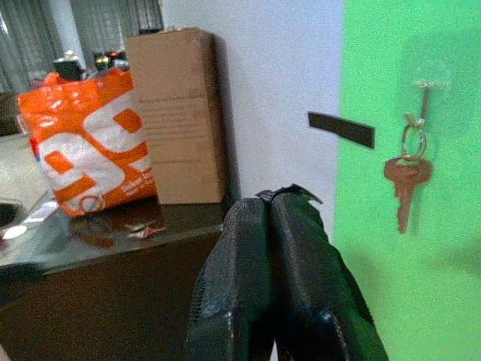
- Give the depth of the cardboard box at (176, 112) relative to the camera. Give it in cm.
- 68.6 cm
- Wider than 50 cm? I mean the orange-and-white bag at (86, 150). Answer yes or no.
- No
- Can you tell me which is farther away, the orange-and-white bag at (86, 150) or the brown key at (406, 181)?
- The orange-and-white bag
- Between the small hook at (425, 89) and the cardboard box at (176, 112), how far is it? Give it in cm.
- 57.2 cm
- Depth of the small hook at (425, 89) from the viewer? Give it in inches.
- 7.2 in
